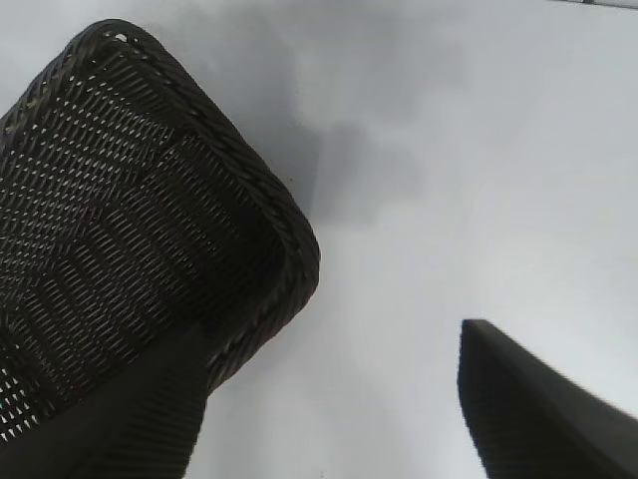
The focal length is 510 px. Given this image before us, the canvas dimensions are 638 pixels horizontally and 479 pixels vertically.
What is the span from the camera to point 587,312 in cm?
28.1

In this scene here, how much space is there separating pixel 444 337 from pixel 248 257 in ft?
0.427

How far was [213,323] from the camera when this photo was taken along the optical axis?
33.1cm

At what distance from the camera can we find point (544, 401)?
83 mm

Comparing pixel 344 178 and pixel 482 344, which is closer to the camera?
pixel 482 344

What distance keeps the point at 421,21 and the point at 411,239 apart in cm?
13.6

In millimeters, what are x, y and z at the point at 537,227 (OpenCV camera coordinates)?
(121, -2, 292)

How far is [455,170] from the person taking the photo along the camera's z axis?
30.6cm

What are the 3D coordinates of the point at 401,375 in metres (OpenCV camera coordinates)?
(0.046, 0.086, 0.303)

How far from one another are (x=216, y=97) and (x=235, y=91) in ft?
0.047

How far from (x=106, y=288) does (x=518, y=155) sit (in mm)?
279

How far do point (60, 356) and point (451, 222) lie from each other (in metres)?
0.270

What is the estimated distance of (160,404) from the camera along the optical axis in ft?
0.307

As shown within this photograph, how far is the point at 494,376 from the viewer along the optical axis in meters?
0.101

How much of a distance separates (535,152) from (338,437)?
7.99 inches

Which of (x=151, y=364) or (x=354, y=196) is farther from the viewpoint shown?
(x=354, y=196)

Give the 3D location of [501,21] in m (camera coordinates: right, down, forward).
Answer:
(0.106, -0.124, 0.308)

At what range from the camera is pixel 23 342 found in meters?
0.341

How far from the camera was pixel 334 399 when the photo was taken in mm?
311

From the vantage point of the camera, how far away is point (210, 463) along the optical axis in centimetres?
32.6
